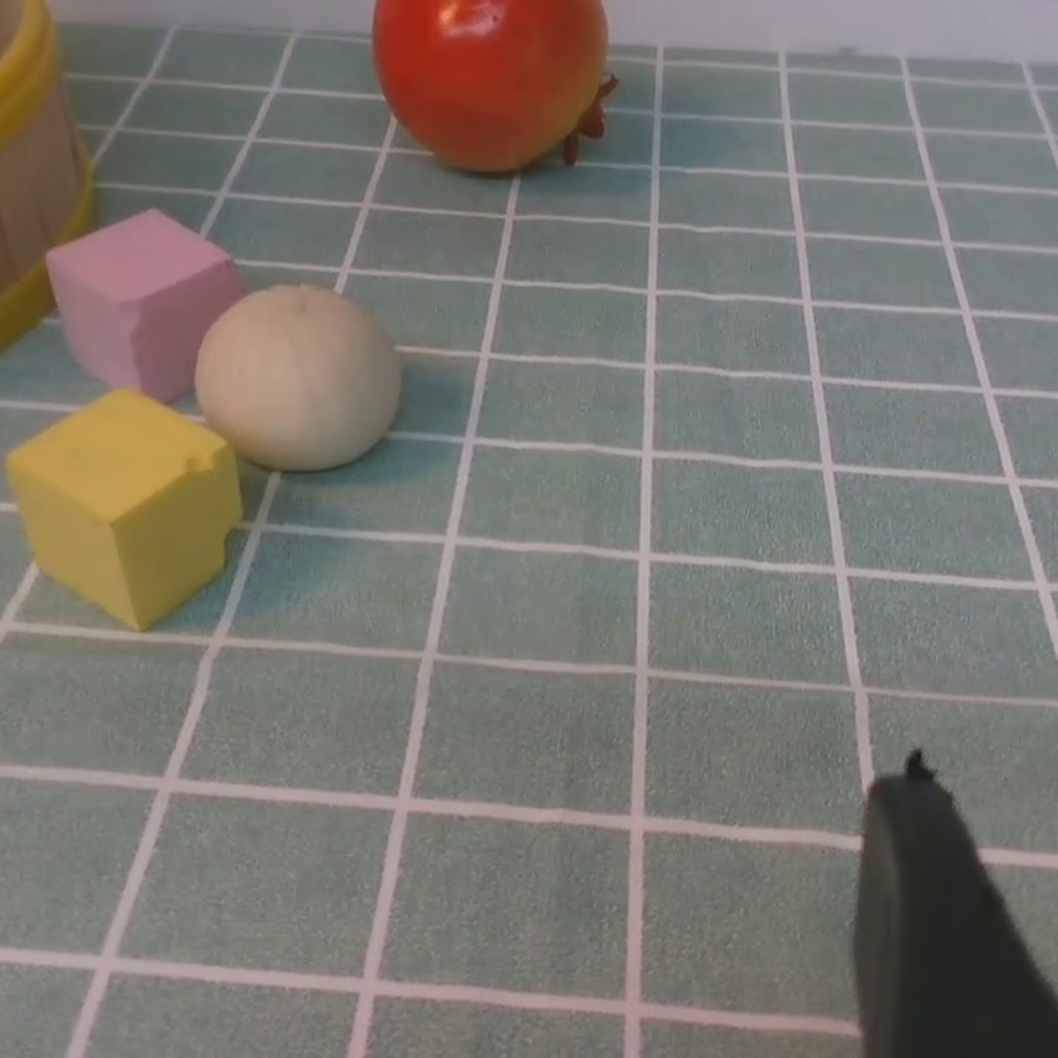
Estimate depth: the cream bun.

329 mm

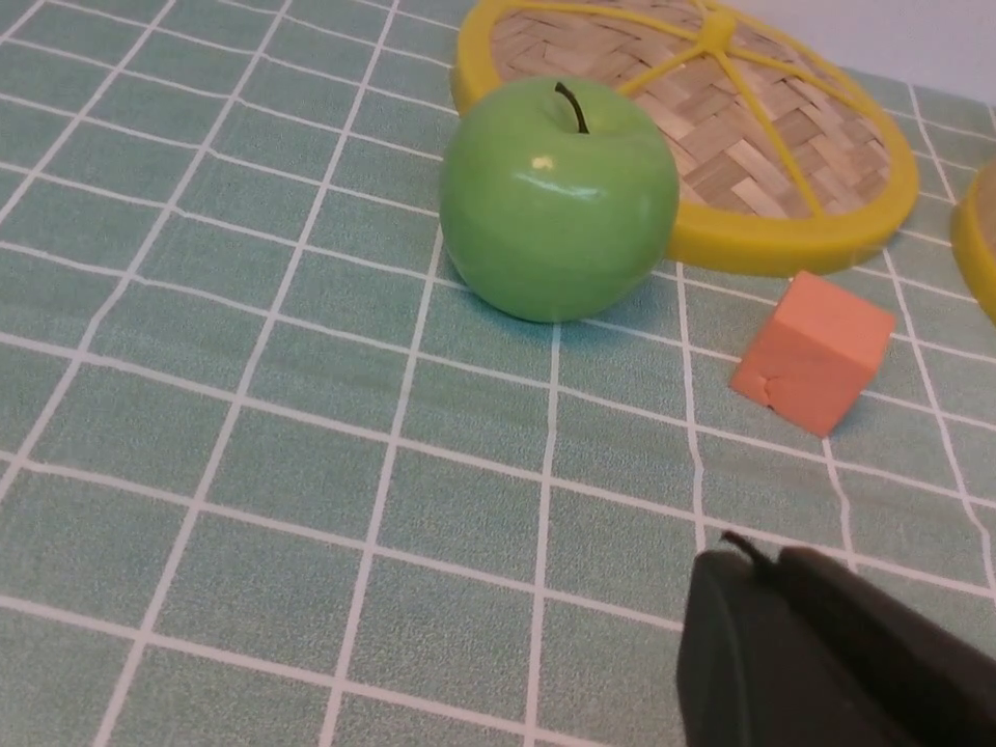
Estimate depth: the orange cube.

305 mm

